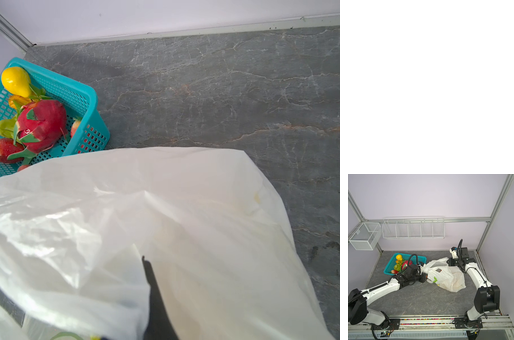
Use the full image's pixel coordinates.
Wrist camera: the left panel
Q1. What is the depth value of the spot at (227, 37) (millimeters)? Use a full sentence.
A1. The distance between the lens and the spot at (227, 37) is 358 millimeters.

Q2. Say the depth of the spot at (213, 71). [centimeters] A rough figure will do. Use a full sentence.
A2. Looking through the camera, the spot at (213, 71) is about 35 centimeters away.

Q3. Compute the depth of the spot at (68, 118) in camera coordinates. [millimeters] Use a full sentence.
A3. The camera sees the spot at (68, 118) at a depth of 431 millimeters.

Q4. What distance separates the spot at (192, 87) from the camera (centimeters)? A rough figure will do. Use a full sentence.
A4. Measured from the camera, the spot at (192, 87) is 35 centimeters away.

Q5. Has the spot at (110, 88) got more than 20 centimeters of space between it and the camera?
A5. Yes

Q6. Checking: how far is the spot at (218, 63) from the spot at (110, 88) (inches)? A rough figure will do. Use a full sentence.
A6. The 3D distance between the spot at (218, 63) and the spot at (110, 88) comes to 9 inches.

